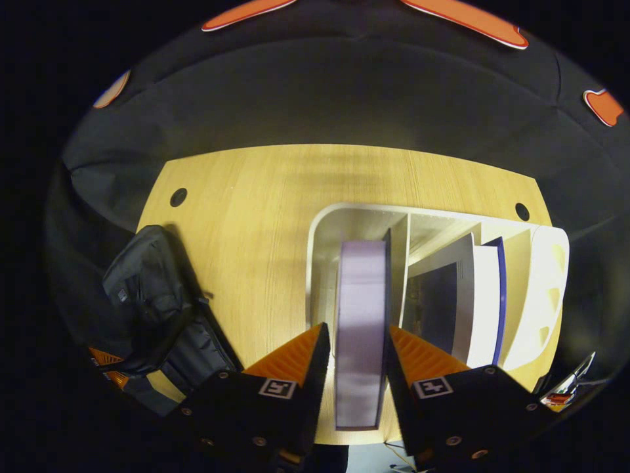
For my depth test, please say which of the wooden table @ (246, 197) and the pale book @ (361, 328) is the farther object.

the wooden table

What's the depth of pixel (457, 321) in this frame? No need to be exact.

around 4 inches

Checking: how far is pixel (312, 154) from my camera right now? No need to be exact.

around 17 inches

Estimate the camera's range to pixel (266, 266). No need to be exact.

around 14 inches

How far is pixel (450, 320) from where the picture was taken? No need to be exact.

around 5 inches

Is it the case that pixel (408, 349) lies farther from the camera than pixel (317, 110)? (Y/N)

N

